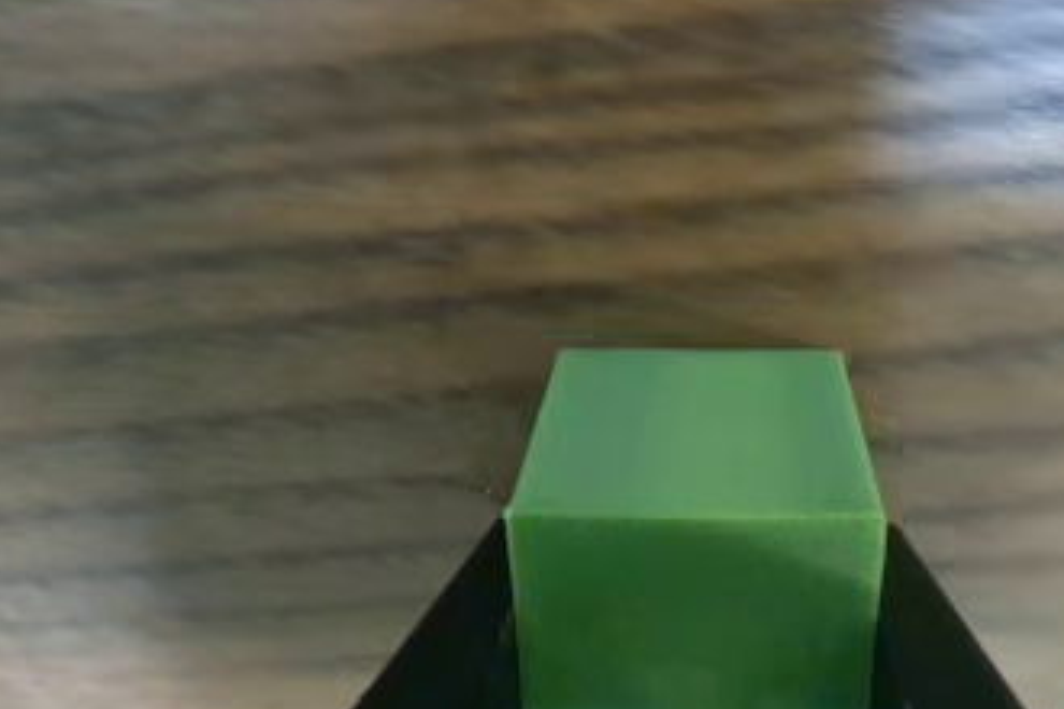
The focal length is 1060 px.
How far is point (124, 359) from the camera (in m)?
0.098
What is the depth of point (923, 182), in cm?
9.2
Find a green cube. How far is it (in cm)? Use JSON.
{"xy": [691, 517], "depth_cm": 7.2}
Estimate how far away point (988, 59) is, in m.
0.089
